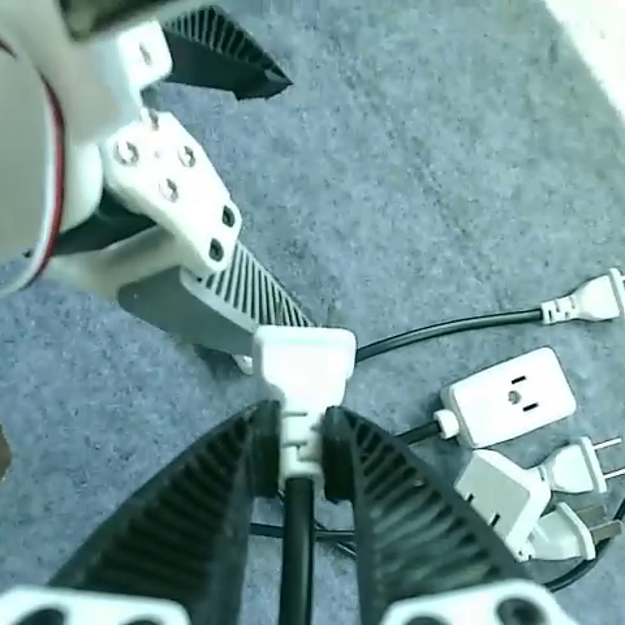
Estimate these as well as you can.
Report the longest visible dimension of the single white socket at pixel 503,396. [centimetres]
Approx. 5.1 centimetres
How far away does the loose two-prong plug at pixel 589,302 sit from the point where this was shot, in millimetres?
Approx. 273 millimetres
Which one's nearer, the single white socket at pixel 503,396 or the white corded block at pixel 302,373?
The white corded block
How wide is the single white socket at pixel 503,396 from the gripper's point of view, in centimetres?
Approx. 3.0 centimetres
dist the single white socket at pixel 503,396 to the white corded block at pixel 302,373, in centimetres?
Approx. 14.0 centimetres
